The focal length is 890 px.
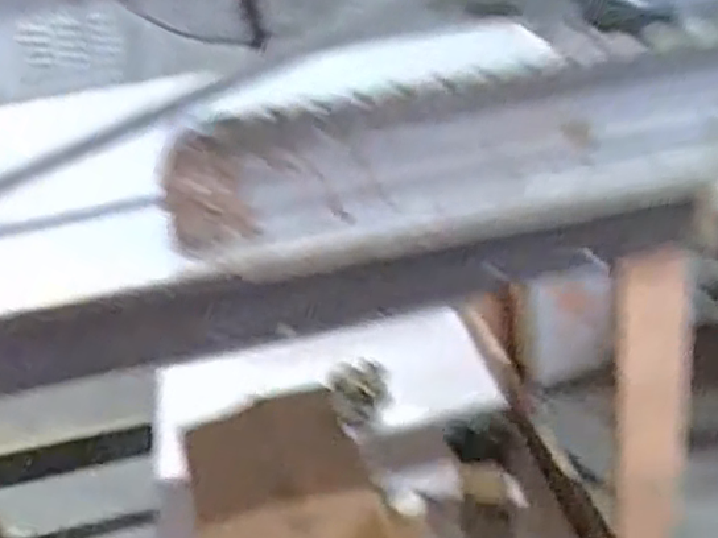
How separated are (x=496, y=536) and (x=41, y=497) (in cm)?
89.8

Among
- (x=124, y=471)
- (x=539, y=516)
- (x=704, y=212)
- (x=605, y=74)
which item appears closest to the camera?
(x=605, y=74)

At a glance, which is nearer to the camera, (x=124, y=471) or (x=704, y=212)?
(x=704, y=212)

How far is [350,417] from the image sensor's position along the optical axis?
1522 mm

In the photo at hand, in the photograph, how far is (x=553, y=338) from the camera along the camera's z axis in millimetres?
1971

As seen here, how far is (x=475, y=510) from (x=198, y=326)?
2.178ft

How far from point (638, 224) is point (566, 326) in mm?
1060

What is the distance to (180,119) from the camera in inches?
35.33

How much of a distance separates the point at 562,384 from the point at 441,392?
458 mm

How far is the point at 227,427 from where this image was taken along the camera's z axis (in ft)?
5.014

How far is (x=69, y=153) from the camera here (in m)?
1.044

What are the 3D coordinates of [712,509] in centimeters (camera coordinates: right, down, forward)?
(61.9, 42.3, 153.3)

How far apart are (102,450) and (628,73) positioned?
1367 millimetres

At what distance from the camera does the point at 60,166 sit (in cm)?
102.5

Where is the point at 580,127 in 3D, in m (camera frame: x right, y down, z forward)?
(0.220, -0.141, 0.875)

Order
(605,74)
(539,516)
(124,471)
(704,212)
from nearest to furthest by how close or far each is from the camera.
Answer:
(605,74) < (704,212) < (539,516) < (124,471)

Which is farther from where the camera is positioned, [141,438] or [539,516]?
[141,438]

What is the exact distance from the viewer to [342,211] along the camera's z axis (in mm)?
883

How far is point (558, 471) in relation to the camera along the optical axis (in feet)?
4.183

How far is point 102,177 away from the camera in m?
0.991

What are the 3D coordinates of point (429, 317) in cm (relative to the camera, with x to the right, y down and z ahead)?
(12.9, 8.8, 162.3)

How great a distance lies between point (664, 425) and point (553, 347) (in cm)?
59.9

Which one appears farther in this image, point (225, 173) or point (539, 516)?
point (539, 516)
